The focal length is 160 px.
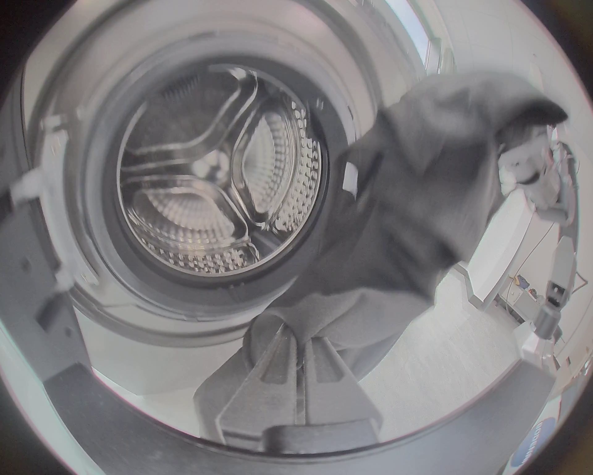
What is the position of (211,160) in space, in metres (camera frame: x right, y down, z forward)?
(-0.202, -0.183, 0.332)

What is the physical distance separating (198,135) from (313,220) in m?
0.317

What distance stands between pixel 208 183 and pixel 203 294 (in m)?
0.282

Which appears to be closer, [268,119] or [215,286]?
[215,286]

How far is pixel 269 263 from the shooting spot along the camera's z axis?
30.5cm

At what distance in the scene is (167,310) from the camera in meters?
0.151

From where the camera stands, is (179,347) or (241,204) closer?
(179,347)

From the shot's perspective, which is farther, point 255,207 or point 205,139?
point 255,207

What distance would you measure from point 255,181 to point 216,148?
5.78 inches

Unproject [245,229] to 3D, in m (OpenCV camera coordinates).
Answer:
(-0.162, -0.026, 0.497)

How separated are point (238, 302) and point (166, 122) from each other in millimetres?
398

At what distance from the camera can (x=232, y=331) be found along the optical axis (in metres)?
0.238

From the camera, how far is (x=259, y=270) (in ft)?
0.961

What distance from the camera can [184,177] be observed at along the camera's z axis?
0.320 metres

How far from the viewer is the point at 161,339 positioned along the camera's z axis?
157mm

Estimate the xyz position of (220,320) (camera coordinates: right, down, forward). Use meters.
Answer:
(-0.113, 0.125, 0.212)

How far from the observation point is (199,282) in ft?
0.719

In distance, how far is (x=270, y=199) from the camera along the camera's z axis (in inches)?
19.89

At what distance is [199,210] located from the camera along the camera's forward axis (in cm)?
38.9

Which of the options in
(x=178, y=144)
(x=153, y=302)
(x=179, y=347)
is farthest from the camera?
(x=178, y=144)

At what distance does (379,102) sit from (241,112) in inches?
12.31

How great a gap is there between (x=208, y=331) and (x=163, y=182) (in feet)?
1.110

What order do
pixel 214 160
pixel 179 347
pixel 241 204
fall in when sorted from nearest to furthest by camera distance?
pixel 179 347 → pixel 214 160 → pixel 241 204
